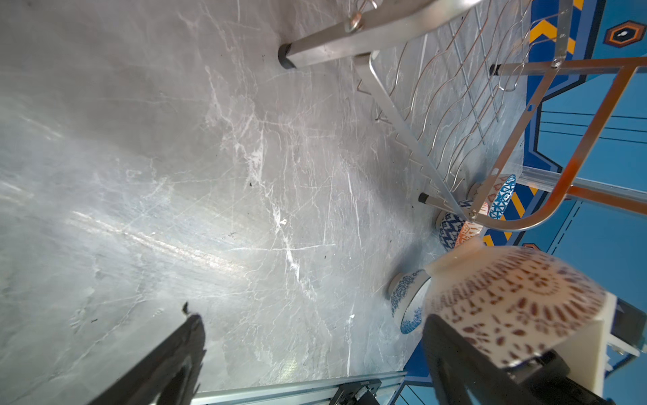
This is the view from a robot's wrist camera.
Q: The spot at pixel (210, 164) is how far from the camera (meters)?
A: The depth is 0.17 meters.
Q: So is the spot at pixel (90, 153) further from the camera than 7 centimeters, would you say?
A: yes
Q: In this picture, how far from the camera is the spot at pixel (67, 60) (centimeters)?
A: 12 centimeters from the camera.
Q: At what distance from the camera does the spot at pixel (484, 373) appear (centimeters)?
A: It's about 7 centimeters away.
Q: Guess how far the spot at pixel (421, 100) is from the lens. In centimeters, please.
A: Estimated at 30 centimeters.
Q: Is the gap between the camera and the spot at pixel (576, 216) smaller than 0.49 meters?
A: no
